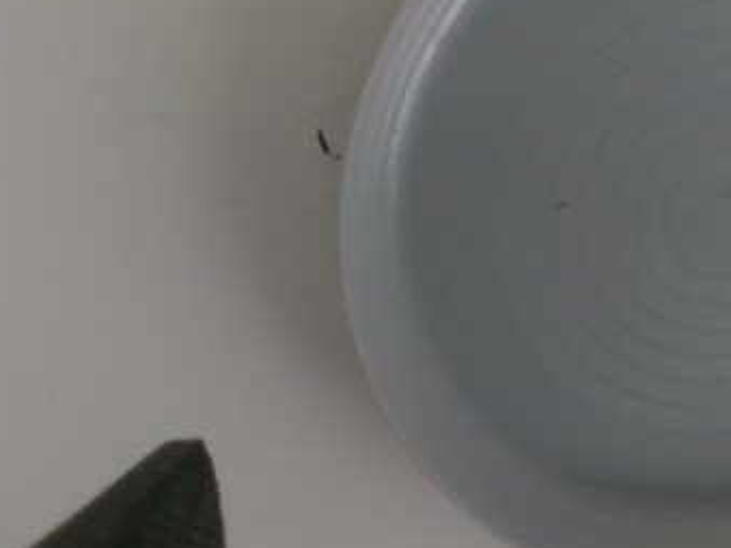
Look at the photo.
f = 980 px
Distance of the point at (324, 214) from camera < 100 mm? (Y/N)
N

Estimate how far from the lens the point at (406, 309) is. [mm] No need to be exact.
228 mm

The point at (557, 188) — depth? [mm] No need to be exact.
222 mm

